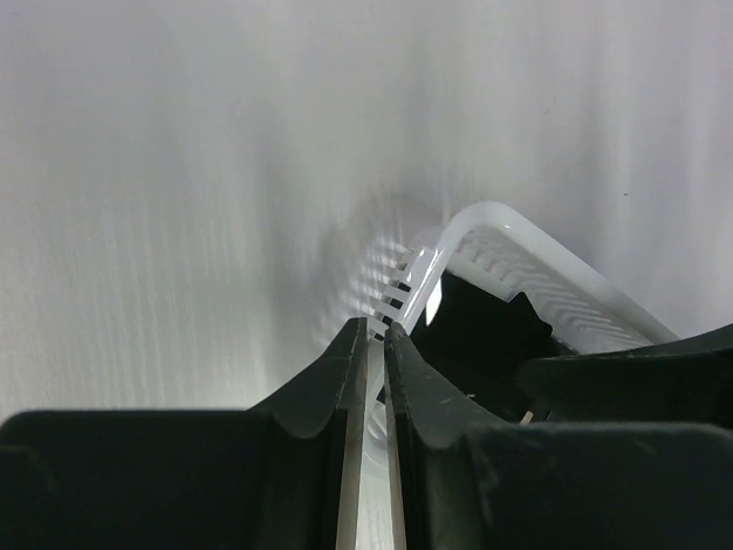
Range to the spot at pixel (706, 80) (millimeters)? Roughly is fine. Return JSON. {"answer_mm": 254}
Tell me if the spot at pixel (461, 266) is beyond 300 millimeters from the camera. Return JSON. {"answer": false}
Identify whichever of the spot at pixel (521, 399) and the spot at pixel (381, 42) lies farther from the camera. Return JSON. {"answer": "spot at pixel (521, 399)"}
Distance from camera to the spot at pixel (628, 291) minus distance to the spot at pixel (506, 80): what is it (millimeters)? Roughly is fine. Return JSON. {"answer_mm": 55}
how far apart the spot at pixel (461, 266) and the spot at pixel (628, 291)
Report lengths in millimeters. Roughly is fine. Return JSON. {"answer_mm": 122}
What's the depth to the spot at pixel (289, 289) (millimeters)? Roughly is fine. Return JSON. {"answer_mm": 177}
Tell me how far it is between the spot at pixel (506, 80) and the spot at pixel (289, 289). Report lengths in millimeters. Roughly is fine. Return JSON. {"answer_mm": 132}
